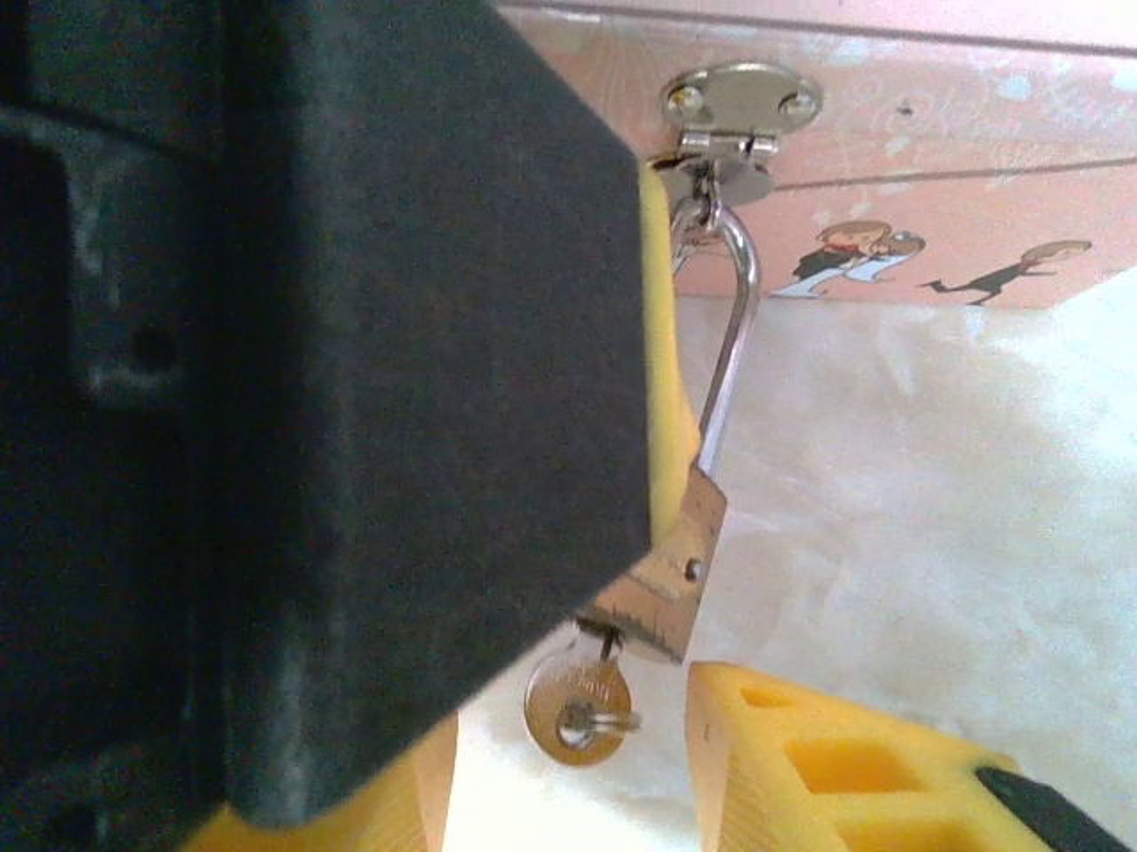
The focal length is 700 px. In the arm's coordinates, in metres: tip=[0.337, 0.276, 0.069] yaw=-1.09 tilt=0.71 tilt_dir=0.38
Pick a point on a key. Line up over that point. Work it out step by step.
Key: pixel (572, 714)
Where the gripper would land: (573, 697)
Error right in the picture ≈ 0.000 m
Error up in the picture ≈ -0.001 m
Picture right, in the arm's axes = (cos(yaw), sin(yaw)) = (cos(-1.09), sin(-1.09)) = (0.462, -0.887)
Picture up, in the arm's axes = (-sin(yaw), cos(yaw)) = (0.887, 0.462)
Move = error right · picture right + error up · picture up = 0.000 · (0.462, -0.887) + (-0.001) · (0.887, 0.462) = (-0.001, 0.000) m
New position = tip + move = (0.337, 0.276) + (-0.001, 0.000) = (0.336, 0.276) m
Length of the move = √((-0.001)² + 0.000²) = 0.001 m
Lined up already (within 0.02 m)? 0.001 < 0.02, so yes
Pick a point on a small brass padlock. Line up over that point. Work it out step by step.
Small brass padlock: pixel (684, 565)
Where the gripper would land: (573, 697)
Error right in the picture ≈ 0.015 m
Error up in the picture ≈ 0.017 m
Picture right, in the arm's axes = (cos(yaw), sin(yaw)) = (cos(-1.09), sin(-1.09)) = (0.462, -0.887)
Picture up, in the arm's axes = (-sin(yaw), cos(yaw)) = (0.887, 0.462)
Move = error right · picture right + error up · picture up = 0.015 · (0.462, -0.887) + 0.017 · (0.887, 0.462) = (0.022, -0.005) m
New position = tip + move = (0.337, 0.276) + (0.022, -0.005) = (0.359, 0.271) m
Length of the move = √(0.022² + (-0.005)²) = 0.023 m
Lined up already (within 0.02 m)? 0.023 ≥ 0.02, so no
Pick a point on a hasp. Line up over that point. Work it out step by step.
Hasp: pixel (732, 103)
Where the gripper would land: (573, 697)
Error right in the picture ≈ 0.021 m
Error up in the picture ≈ 0.078 m
Picture right, in the arm's axes = (cos(yaw), sin(yaw)) = (cos(-1.09), sin(-1.09)) = (0.462, -0.887)
Picture up, in the arm's axes = (-sin(yaw), cos(yaw)) = (0.887, 0.462)
Move = error right · picture right + error up · picture up = 0.021 · (0.462, -0.887) + 0.078 · (0.887, 0.462) = (0.079, 0.017) m
New position = tip + move = (0.337, 0.276) + (0.079, 0.017) = (0.416, 0.293) m
Length of the move = √(0.079² + 0.017²) = 0.081 m
Lined up already (within 0.02 m)? 0.081 ≥ 0.02, so no
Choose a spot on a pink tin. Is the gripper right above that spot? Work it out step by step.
Pink tin: pixel (924, 196)
Where the gripper would land: (573, 697)
Error right in the picture ≈ 0.063 m
Error up in the picture ≈ 0.081 m
Picture right, in the arm's axes = (cos(yaw), sin(yaw)) = (cos(-1.09), sin(-1.09)) = (0.462, -0.887)
Picture up, in the arm's axes = (-sin(yaw), cos(yaw)) = (0.887, 0.462)
Move = error right · picture right + error up · picture up = 0.063 · (0.462, -0.887) + 0.081 · (0.887, 0.462) = (0.101, -0.018) m
New position = tip + move = (0.337, 0.276) + (0.101, -0.018) = (0.438, 0.258) m
Length of the move = √(0.101² + (-0.018)²) = 0.103 m
Lined up (within 0.02 m)? 0.103 ≥ 0.02, so no
